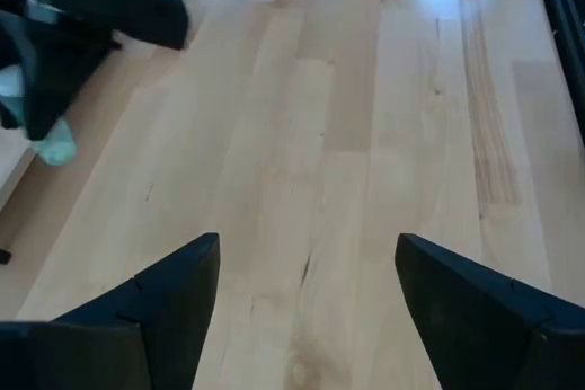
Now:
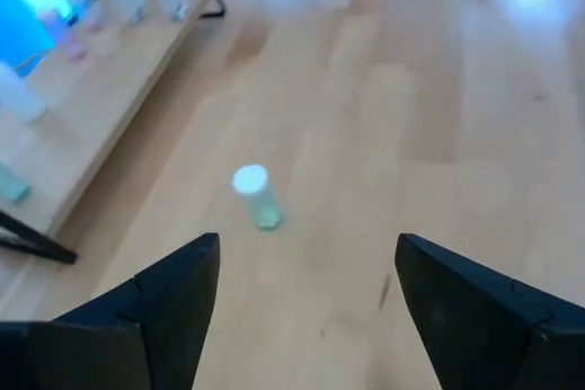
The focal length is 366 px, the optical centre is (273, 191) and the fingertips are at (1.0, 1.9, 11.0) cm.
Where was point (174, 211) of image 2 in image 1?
[108, 206]
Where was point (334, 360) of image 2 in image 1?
[262, 333]
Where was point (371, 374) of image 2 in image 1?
[295, 342]
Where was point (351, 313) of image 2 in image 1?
[275, 292]
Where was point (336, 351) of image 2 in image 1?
[263, 325]
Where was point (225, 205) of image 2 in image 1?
[159, 199]
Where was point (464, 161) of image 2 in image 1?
[374, 151]
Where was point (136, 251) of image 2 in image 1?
[73, 248]
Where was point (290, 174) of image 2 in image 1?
[220, 166]
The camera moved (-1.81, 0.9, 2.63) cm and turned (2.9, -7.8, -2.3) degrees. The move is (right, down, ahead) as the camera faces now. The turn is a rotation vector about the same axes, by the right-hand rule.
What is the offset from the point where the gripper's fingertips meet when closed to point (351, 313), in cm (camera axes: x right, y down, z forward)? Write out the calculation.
Match in image 1: (275, 292)
Lens distortion: small
Corrected for the turn = (275, 292) rotated by (-2.9, 7.8, 2.3) degrees = (321, 314)
Shift in x = 321 - 351 = -30 px
Pixels from centre = 321 - 273 = 48 px
Depth = (focal length · move right - pixels from centre · move ahead) / shift = (366 · (-1.81) - 48 · 2.63) / (-30) = (-662.46 - 126.24) / (-30) = -788.7 / (-30) = 26.3 cm
Right of the camera = (x - centre x) · depth / focal length = (351 - 273) · 26.3 / 366 = 5.6 cm
Down from the camera = (y - centre y) · depth / focal length = (313 - 191) · 26.3 / 366 = 8.8 cm
From the fingertips = (right, down, depth) - fingertips = (5.6, 8.8, 26.3) - (1.0, 1.9, 11.0) = (4.6, 6.9, 15.3) cm
Would closing now pinch that exact spot? no
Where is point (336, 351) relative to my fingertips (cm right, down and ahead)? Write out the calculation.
Match in image 1: (263, 325)
Lens distortion: small
Corrected for the turn = (263, 325) rotated by (-2.9, 7.8, 2.3) degrees = (307, 348)
Shift in x = 307 - 336 = -29 px
Pixels from centre = 307 - 273 = 34 px
Depth = (focal length · move right - pixels from centre · move ahead) / shift = (366 · (-1.81) - 34 · 2.63) / (-29) = (-662.46 - 89.42) / (-29) = -751.88 / (-29) = 25.9 cm
Right of the camera = (x - centre x) · depth / focal length = (336 - 273) · 25.9 / 366 = 4.5 cm
Down from the camera = (y - centre y) · depth / focal length = (351 - 191) · 25.9 / 366 = 11.3 cm
From the fingertips = (right, down, depth) - fingertips = (4.5, 11.3, 25.9) - (1.0, 1.9, 11.0) = (3.5, 9.4, 14.9) cm
Would closing now pinch that exact spot? no
